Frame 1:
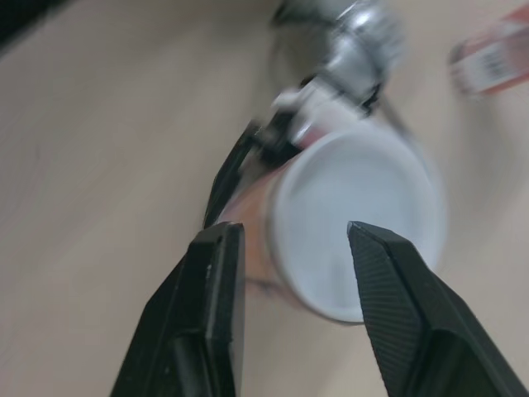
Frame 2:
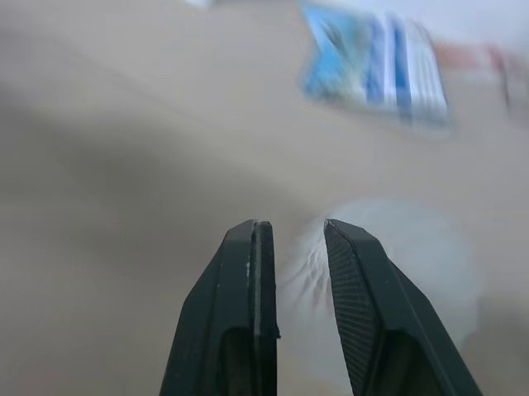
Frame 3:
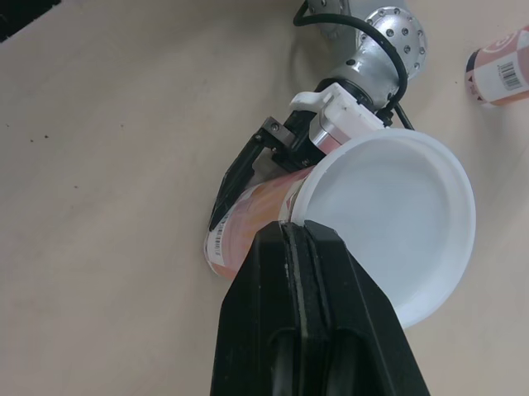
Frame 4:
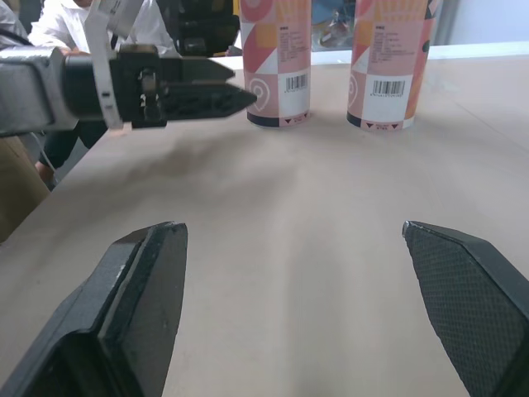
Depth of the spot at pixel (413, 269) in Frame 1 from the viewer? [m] 0.069m
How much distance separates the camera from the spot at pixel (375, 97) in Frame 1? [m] 0.249m
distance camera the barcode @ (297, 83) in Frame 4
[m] 0.312m
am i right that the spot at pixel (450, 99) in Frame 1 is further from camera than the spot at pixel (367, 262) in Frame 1 yes
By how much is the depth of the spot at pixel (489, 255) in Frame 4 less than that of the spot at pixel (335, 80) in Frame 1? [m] 0.148m
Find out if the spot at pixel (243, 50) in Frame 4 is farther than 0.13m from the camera yes
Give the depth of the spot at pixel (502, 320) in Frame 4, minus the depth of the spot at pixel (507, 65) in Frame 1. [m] -0.233m
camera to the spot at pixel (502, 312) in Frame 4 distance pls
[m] 0.062m
